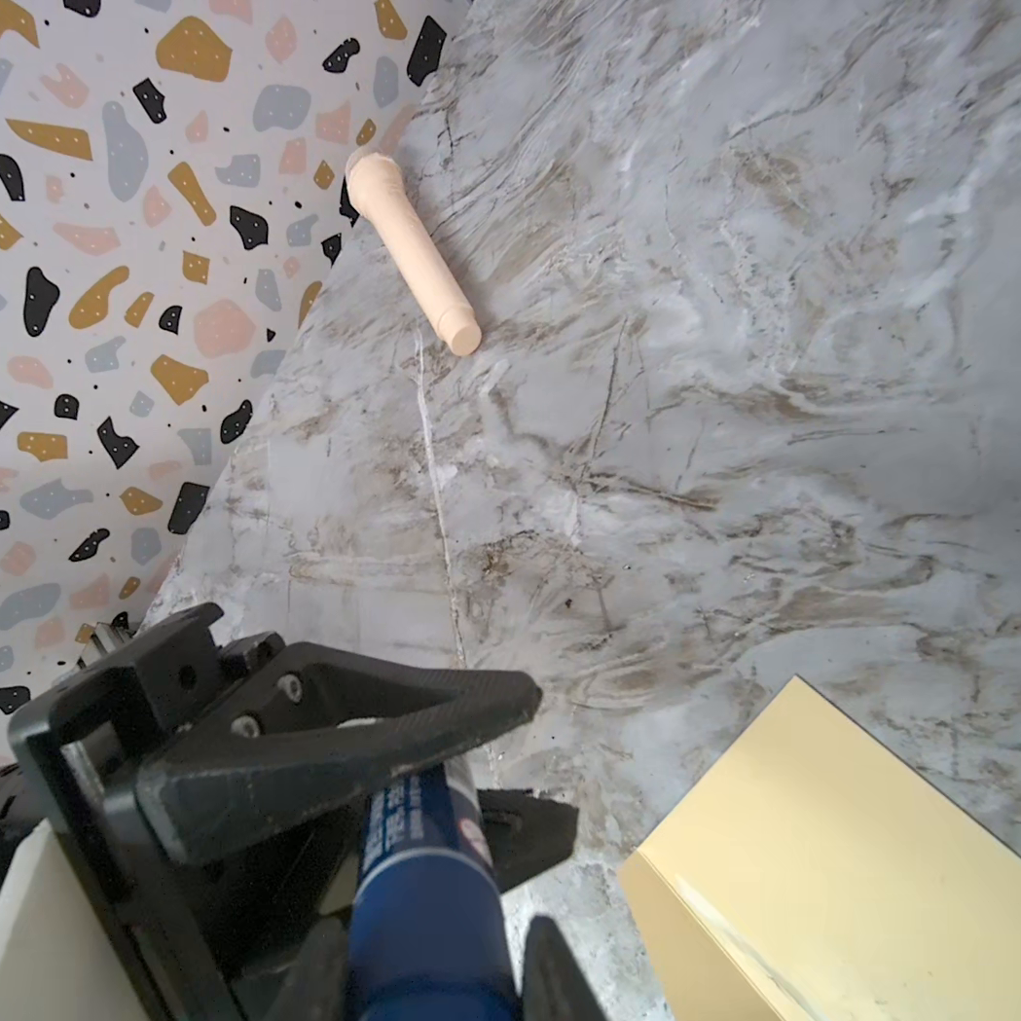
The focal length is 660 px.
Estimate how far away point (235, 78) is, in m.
0.57
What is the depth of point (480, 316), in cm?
49.2
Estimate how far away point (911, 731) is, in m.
0.28
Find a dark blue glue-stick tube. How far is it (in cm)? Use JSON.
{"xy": [432, 1000], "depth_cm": 8.2}
